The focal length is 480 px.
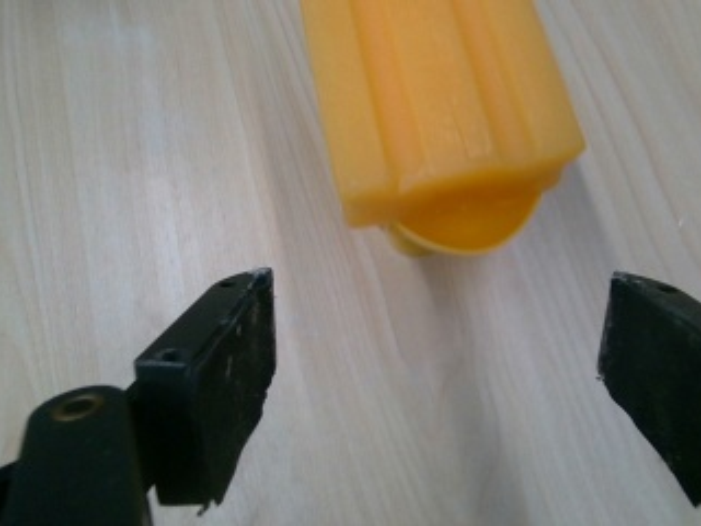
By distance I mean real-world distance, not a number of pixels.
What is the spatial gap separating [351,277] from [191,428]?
0.480 feet

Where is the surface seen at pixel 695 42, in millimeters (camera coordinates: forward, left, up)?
(229, -178, 114)

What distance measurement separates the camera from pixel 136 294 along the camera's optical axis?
8.62 inches

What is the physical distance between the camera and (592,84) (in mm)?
228

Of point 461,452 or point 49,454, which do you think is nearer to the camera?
point 49,454

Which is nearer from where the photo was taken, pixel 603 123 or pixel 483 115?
pixel 483 115

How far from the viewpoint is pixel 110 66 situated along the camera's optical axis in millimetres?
256

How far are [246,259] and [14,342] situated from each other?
10.5 cm

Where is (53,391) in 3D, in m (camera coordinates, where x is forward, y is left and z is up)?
(0.211, 0.124, -0.054)

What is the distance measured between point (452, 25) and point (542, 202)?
10.2 cm

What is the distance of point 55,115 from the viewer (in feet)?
0.820

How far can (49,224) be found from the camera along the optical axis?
233 millimetres

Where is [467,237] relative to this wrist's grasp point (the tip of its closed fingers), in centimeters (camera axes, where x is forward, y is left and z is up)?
(4.0, -1.9, 1.5)

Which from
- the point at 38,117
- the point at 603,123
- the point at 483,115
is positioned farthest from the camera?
the point at 38,117

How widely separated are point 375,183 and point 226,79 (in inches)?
6.03

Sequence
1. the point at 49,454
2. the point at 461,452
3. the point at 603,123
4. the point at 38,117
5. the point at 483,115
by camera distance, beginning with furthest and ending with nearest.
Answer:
1. the point at 38,117
2. the point at 603,123
3. the point at 461,452
4. the point at 483,115
5. the point at 49,454

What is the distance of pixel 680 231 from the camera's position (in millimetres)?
203

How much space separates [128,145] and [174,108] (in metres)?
0.029

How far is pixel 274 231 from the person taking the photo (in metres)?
0.221

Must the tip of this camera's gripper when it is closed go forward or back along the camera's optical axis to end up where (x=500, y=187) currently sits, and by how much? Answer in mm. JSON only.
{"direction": "forward", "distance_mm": 29}

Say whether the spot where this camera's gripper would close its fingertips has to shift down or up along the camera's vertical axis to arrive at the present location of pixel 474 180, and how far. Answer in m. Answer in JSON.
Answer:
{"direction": "up", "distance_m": 0.030}

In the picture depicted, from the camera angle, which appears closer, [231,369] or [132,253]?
[231,369]

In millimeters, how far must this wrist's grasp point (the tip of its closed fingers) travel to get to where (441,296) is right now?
96

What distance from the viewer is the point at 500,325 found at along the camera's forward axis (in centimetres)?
19.9

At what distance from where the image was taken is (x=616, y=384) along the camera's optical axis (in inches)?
3.51

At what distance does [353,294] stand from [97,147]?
0.481 ft

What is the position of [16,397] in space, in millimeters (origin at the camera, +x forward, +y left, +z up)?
(211, 139, -56)
